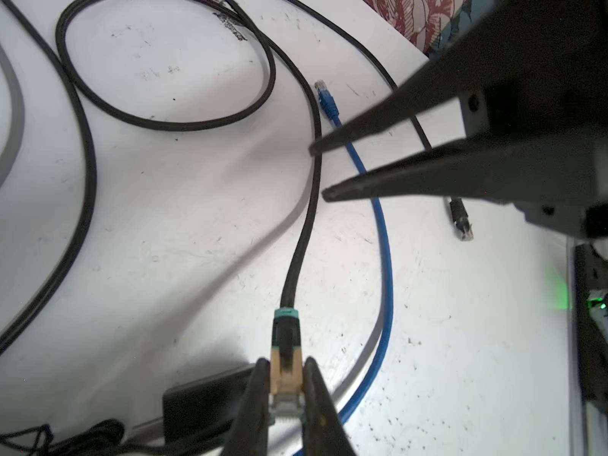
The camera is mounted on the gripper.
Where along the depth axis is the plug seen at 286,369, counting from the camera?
Around 9 cm
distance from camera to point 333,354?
Around 18 cm
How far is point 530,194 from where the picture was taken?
Around 8 cm
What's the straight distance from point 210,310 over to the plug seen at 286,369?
Around 9 cm
